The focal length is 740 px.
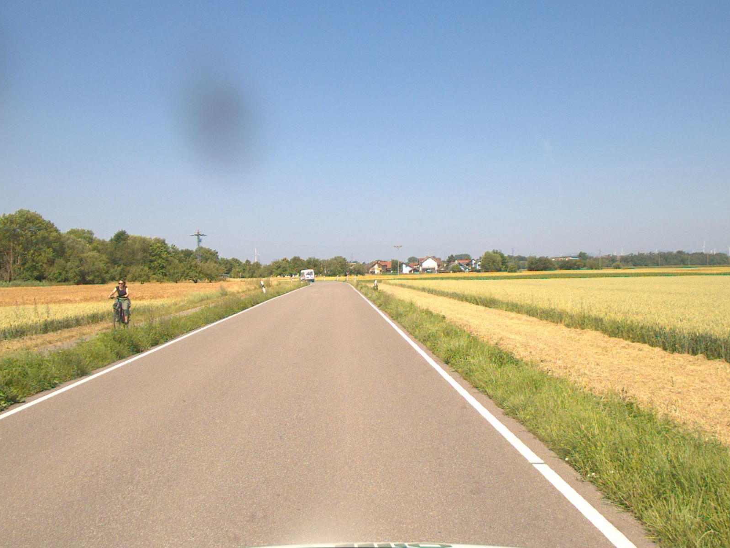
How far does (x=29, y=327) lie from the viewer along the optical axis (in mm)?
22113

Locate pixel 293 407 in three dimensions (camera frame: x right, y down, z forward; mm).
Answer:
(-808, 1428, 8253)

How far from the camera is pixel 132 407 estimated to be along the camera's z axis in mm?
8585

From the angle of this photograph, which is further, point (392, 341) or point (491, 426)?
point (392, 341)

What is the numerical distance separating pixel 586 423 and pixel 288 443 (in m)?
2.60

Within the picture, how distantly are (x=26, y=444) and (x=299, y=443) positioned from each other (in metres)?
2.61

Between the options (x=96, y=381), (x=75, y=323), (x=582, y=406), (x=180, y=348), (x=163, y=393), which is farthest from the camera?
(x=75, y=323)

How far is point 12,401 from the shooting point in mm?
9287

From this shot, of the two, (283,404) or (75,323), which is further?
(75,323)

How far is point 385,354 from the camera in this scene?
1369cm

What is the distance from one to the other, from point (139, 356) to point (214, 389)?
5.15 metres

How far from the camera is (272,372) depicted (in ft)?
36.2

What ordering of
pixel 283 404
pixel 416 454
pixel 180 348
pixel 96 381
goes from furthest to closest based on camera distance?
pixel 180 348 > pixel 96 381 > pixel 283 404 > pixel 416 454

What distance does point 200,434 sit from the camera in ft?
23.0

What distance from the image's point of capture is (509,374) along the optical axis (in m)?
9.02

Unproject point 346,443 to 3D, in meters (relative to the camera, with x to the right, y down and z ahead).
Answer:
(-0.16, 1.45, 6.64)

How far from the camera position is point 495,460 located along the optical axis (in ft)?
20.1

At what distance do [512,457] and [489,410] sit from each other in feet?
6.49

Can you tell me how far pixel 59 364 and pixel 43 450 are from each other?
5.02m

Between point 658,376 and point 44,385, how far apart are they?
33.1 ft

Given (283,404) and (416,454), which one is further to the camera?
(283,404)

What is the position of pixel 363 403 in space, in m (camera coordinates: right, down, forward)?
(-0.02, 1.43, 8.56)

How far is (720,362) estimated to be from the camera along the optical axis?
49.1ft
